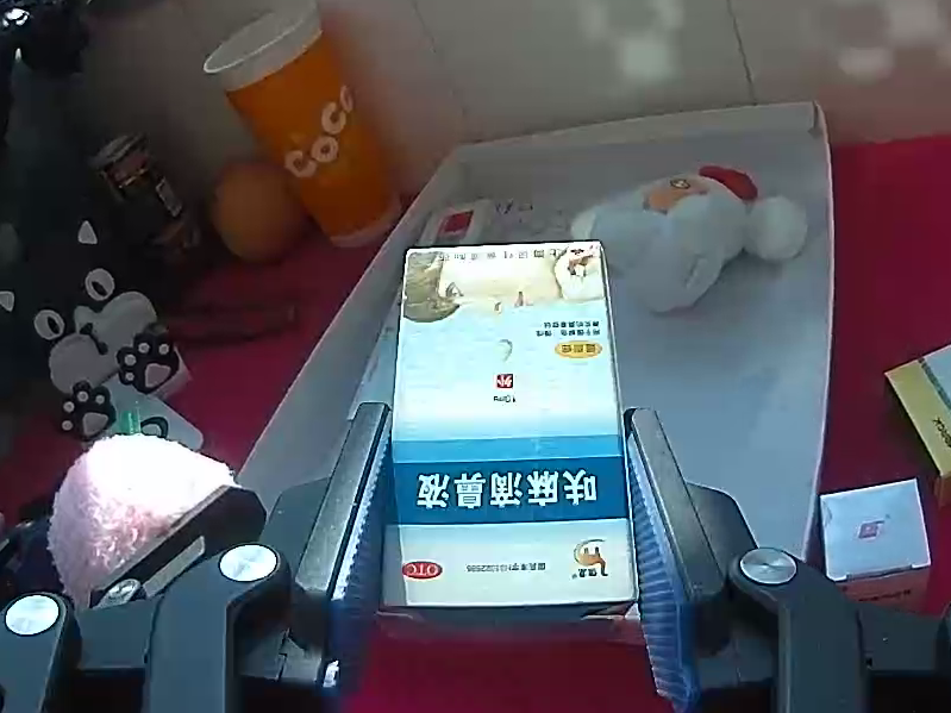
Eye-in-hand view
[INFO] the medicine carton near 507,419 measured width (cm): 4
[INFO] viewer distance to the medicine carton near 507,419 (cm): 11
